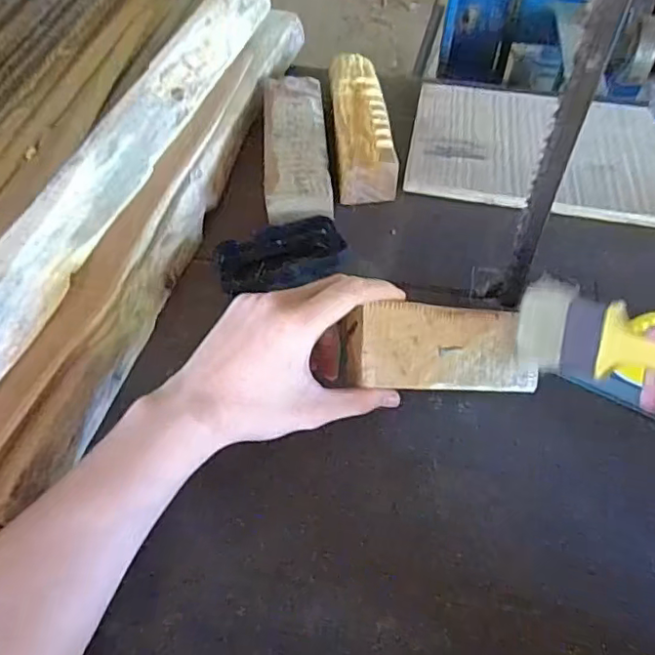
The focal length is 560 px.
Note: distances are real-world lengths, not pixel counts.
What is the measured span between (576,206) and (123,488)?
1.469 ft

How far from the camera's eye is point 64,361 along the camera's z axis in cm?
38.6

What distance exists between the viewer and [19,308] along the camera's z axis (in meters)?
0.376

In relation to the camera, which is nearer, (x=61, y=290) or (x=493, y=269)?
(x=61, y=290)

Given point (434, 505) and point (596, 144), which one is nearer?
point (434, 505)

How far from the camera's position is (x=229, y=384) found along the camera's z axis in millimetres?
328

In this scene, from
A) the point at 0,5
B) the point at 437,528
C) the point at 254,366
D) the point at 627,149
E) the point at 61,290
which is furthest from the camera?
the point at 0,5

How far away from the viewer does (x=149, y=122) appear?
490 mm

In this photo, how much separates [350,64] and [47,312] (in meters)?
0.408

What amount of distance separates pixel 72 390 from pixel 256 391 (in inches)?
5.76

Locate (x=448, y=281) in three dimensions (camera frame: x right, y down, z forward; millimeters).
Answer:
(105, -40, 486)

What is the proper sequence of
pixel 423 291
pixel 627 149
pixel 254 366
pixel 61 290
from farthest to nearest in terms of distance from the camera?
pixel 627 149 → pixel 423 291 → pixel 61 290 → pixel 254 366

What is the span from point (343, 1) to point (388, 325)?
2.166 meters

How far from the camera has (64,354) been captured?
0.386m

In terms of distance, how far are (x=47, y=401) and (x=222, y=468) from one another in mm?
124

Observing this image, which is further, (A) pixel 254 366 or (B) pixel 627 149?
(B) pixel 627 149

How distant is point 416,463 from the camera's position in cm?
38.6

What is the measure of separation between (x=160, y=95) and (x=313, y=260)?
0.203 m

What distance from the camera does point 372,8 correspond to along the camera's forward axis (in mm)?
2144

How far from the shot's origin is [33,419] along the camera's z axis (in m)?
0.365

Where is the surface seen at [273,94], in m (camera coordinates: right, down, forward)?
(-0.054, -0.237, 0.575)

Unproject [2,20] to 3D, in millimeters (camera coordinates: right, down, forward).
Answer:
(-783, -740, 1371)

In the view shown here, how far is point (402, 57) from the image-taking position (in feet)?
6.451
